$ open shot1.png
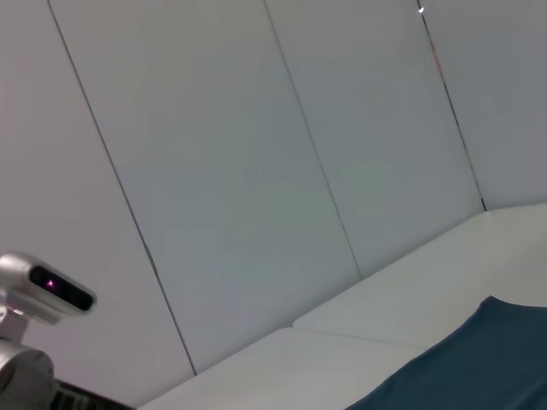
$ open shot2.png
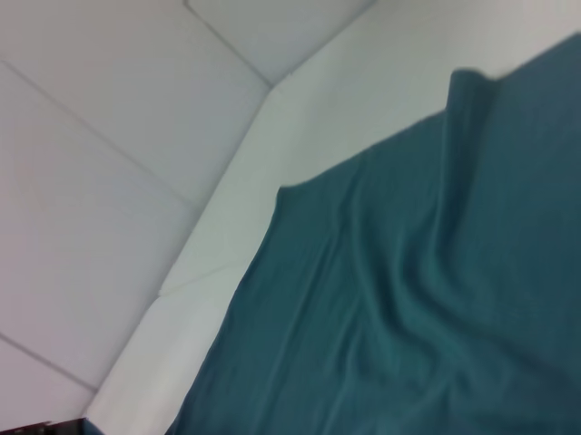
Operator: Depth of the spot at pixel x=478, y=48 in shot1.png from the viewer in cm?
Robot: 110.1
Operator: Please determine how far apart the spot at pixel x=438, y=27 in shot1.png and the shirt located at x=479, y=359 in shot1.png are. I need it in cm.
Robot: 83.3
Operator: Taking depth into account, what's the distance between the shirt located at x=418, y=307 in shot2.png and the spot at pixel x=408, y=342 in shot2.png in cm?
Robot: 2.9
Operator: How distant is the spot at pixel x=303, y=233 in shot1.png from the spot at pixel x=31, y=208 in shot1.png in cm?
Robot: 47.6
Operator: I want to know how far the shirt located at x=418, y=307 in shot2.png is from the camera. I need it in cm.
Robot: 41.1
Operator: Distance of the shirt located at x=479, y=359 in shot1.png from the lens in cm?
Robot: 55.8
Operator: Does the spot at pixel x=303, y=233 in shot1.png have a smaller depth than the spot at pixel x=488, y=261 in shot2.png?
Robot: Nope
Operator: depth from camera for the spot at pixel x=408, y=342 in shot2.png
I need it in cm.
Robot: 39.5
